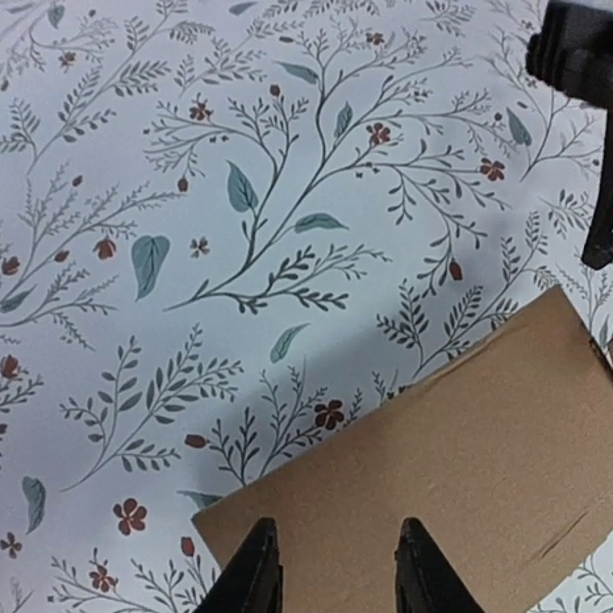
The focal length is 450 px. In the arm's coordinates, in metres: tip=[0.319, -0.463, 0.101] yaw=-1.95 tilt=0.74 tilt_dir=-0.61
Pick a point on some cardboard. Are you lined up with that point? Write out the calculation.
Cardboard: at (513, 450)
Spot straight below the gripper: (307, 506)
Gap right in the picture: about 0.079 m
Gap up in the picture: about 0.016 m
Picture right, in the arm's axes = (cos(yaw), sin(yaw)) = (cos(-1.95), sin(-1.95)) = (-0.370, -0.929)
Picture up, in the arm's axes = (-sin(yaw), cos(yaw)) = (0.929, -0.370)
Move = gap right * picture right + gap up * picture up = 0.079 * (-0.370, -0.929) + 0.016 * (0.929, -0.370) = (-0.014, -0.079) m
Goal = tip + move = (0.319, -0.463) + (-0.014, -0.079) = (0.305, -0.542) m
Length of the move = sqrt((-0.014)^2 + (-0.079)^2) = 0.080 m
Lined up (within 0.02 m)? 0.080 >= 0.02, so no
